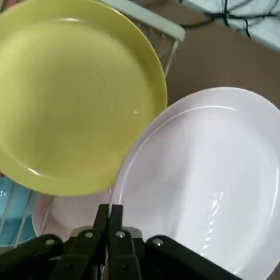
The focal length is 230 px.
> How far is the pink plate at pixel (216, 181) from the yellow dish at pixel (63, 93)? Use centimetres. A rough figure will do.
They're about 16 centimetres apart.
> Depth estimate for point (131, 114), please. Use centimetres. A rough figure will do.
Roughly 23 centimetres from the viewpoint.
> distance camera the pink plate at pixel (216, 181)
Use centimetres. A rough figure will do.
20 centimetres from the camera.
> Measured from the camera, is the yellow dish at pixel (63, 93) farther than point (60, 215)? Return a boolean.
False
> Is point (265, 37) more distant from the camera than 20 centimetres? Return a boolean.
True
